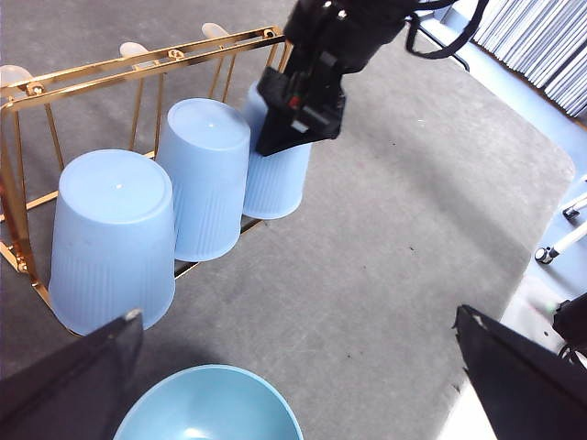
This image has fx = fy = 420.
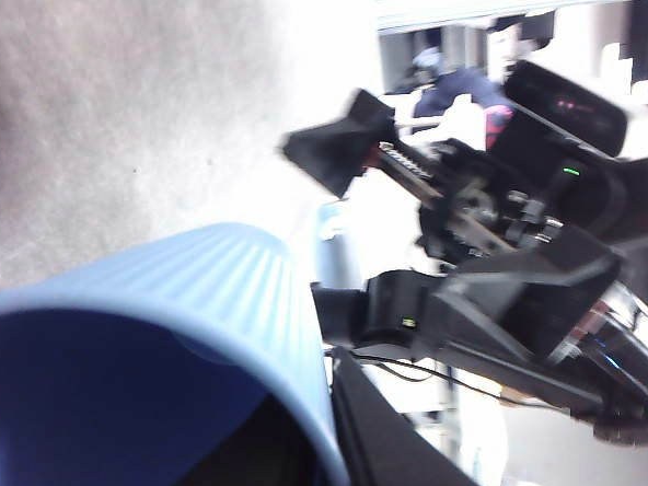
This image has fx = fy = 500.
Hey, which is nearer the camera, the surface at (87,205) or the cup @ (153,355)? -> The cup @ (153,355)
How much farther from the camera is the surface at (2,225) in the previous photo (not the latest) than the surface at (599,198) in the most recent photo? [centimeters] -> 8.6 cm
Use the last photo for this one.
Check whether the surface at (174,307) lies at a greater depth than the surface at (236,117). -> Nope
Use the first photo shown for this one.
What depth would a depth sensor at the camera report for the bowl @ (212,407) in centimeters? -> ~29.8 cm
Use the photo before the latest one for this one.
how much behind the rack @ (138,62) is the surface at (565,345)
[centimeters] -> ~23.5 cm
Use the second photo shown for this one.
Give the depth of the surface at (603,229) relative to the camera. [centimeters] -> ~25.4 cm
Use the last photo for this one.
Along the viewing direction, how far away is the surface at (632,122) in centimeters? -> ~22.5 cm
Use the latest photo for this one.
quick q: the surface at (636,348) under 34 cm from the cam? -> Yep
